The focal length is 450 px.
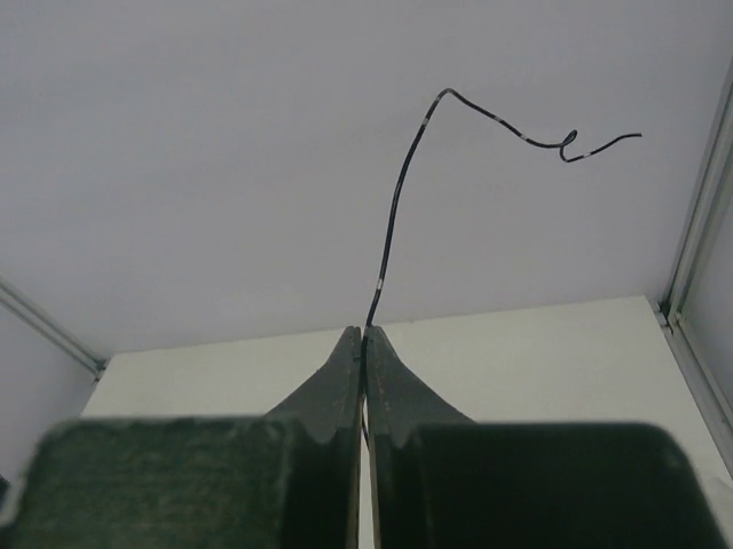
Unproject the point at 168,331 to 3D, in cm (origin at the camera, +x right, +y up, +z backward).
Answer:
(-42.1, -10.7, -94.1)

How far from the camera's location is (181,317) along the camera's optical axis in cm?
90.1

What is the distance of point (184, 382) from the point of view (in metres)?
0.902

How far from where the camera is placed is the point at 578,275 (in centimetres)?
73.8

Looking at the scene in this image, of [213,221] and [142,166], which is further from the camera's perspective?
[213,221]

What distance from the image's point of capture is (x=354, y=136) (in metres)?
0.587

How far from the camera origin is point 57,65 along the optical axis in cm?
53.6

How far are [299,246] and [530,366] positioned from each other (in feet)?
1.394

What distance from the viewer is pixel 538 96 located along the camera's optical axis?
0.532 meters

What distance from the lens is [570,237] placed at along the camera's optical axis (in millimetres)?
683

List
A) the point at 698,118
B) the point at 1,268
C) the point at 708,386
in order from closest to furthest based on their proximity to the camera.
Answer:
1. the point at 698,118
2. the point at 708,386
3. the point at 1,268

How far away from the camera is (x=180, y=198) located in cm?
68.1

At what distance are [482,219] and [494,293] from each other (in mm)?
170

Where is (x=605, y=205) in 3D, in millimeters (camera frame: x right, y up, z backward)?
(340, 108, -636)

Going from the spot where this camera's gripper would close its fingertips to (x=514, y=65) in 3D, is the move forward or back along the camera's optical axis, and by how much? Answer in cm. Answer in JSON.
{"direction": "forward", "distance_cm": 36.0}

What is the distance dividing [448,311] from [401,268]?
5.59 inches

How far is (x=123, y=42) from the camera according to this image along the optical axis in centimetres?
51.2

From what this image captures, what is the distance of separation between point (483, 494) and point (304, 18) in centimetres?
55.1

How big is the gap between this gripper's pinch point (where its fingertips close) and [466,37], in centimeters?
45.9

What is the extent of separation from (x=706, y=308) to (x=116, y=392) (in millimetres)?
1089

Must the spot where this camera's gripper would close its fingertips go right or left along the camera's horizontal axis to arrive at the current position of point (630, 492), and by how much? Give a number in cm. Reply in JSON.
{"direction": "right", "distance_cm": 1.9}

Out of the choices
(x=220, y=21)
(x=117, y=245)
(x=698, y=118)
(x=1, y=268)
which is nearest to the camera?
(x=220, y=21)

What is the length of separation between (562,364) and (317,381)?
703 millimetres

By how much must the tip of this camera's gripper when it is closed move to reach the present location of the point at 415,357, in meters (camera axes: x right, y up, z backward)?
(0.084, -0.117, -0.634)

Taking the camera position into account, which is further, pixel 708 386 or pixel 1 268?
pixel 1 268

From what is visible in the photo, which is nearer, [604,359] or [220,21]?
[220,21]

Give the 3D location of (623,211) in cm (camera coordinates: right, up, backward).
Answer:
(36.9, 10.1, -64.0)
